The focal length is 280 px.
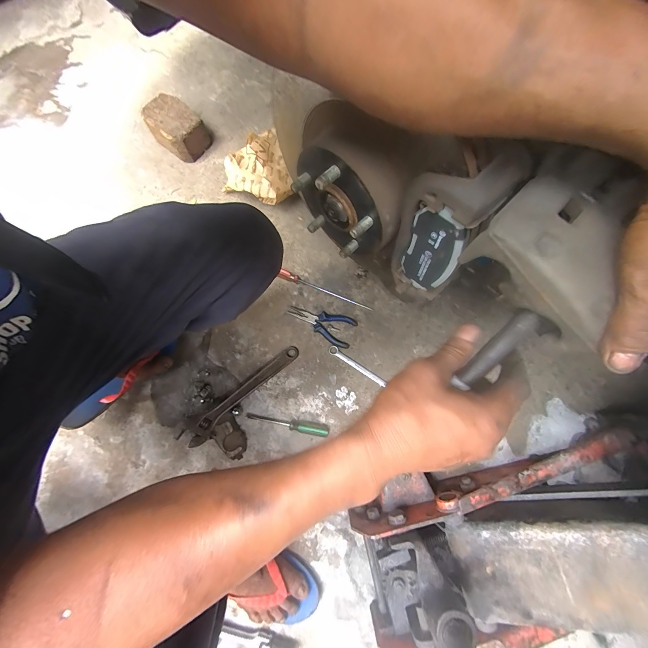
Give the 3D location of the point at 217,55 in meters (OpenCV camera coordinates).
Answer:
(-0.321, -0.809, 0.854)

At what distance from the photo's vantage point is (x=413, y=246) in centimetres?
30.7

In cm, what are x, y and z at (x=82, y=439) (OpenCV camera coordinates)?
(-51.6, 24.7, 60.5)

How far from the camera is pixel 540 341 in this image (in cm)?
24.3

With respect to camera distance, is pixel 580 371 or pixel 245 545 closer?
pixel 245 545

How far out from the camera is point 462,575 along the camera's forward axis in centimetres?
43.8

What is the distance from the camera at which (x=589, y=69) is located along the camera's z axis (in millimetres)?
132

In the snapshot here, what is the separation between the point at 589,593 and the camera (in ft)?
1.178

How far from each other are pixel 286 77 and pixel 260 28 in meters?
0.158

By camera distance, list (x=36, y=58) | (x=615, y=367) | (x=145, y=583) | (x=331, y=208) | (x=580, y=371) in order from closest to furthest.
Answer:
1. (x=145, y=583)
2. (x=615, y=367)
3. (x=331, y=208)
4. (x=580, y=371)
5. (x=36, y=58)

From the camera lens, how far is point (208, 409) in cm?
60.8

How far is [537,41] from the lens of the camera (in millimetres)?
137

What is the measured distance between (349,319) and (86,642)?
56.9 centimetres

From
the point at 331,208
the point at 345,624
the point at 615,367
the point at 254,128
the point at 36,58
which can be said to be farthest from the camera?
the point at 36,58

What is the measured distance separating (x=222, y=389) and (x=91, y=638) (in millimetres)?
495

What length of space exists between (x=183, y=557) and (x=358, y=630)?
0.583 metres

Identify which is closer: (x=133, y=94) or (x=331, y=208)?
(x=331, y=208)

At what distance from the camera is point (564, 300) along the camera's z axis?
0.199m

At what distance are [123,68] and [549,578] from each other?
1.602 meters

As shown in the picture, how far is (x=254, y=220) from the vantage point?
0.398 m

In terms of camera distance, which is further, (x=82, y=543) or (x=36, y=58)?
(x=36, y=58)

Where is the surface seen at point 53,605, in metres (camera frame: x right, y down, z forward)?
(-0.136, 0.142, 0.143)

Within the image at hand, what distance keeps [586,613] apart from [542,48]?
1.934 ft
